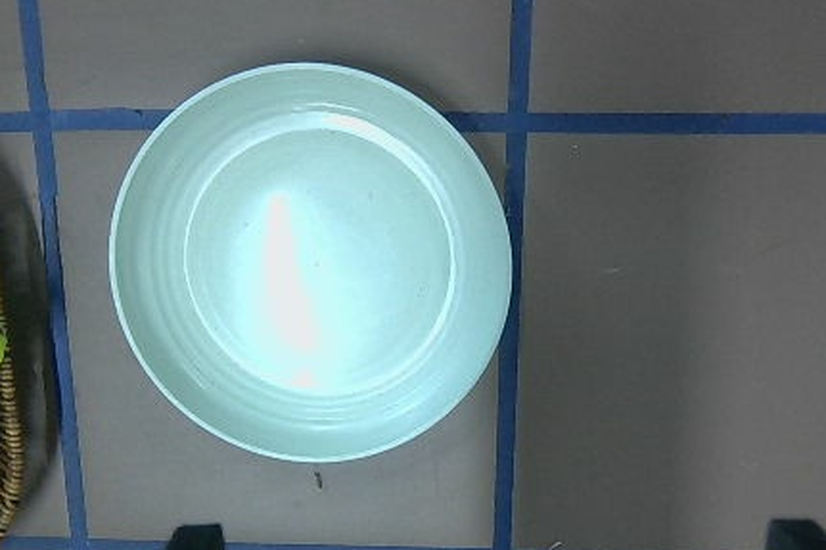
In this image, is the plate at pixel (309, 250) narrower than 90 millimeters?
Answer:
no
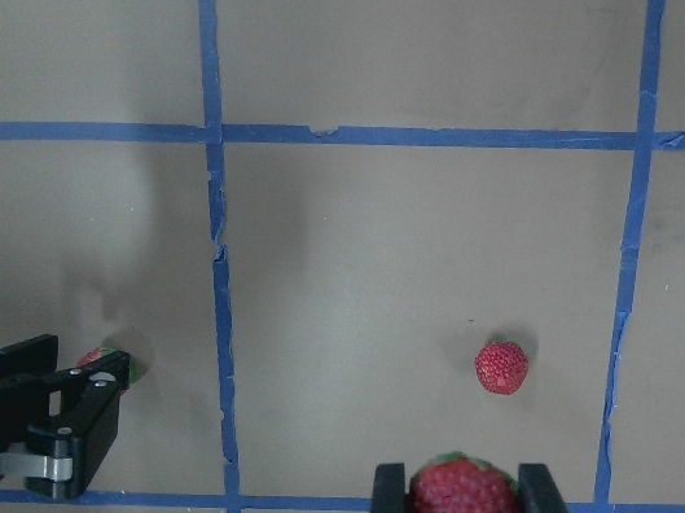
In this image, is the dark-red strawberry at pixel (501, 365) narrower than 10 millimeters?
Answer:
no
